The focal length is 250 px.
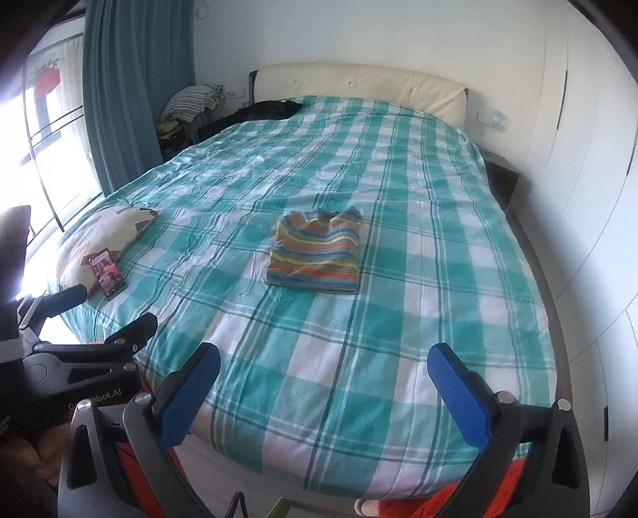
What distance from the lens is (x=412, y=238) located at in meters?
0.585

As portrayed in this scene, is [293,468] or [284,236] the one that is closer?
[293,468]

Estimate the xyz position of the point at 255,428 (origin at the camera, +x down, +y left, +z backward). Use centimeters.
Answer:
(23.5, 10.1, -31.1)

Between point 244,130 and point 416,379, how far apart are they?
173.5 centimetres

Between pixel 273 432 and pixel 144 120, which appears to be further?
pixel 144 120

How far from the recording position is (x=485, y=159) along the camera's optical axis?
4.067ft

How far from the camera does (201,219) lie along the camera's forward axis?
646mm

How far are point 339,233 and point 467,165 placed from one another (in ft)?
3.190

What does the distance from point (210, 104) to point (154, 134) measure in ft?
1.939

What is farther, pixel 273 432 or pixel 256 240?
pixel 256 240

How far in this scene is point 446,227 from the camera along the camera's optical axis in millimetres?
614

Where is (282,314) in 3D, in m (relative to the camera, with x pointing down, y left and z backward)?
(0.075, 0.071, -0.440)

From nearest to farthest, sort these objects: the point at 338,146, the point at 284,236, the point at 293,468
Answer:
the point at 293,468 < the point at 284,236 < the point at 338,146

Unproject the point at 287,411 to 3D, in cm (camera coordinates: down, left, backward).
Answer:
(20.5, 5.2, -32.3)

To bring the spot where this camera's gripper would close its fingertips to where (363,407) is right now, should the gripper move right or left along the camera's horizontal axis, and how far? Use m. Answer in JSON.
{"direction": "right", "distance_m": 0.061}

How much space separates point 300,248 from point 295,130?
1.156m

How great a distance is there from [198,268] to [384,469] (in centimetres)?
54.0

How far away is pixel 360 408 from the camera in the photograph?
323 mm

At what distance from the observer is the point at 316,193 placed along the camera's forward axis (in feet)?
2.316

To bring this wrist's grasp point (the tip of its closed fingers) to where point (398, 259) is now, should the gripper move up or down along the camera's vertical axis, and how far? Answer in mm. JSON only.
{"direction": "up", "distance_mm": 70}

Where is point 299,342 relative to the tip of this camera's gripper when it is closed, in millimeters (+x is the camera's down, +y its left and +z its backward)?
(78, 38, -270)

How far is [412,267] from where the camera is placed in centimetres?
51.9

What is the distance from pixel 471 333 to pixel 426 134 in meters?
1.291

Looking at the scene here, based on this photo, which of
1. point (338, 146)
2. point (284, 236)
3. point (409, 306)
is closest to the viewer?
point (409, 306)

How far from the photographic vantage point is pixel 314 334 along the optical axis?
0.412m

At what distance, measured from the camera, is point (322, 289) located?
0.476m

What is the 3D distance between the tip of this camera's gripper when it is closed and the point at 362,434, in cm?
26.4
